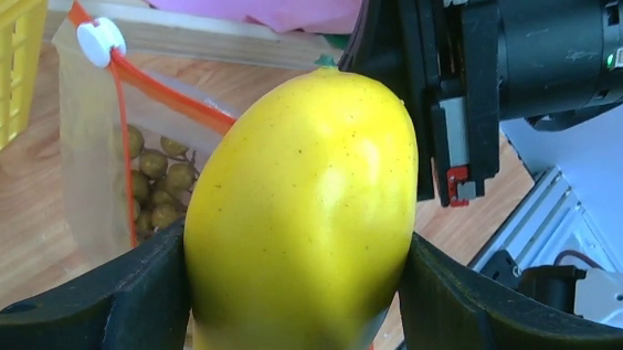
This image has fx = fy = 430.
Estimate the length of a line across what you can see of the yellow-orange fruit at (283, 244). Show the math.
True size ~ 6.2 cm
Edges: (186, 216), (399, 279)
Size in pixels = sqrt((399 - 186)**2 + (279 - 216)**2) = 222 px
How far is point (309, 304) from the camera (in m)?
0.107
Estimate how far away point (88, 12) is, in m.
0.361
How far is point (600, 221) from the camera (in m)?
0.688
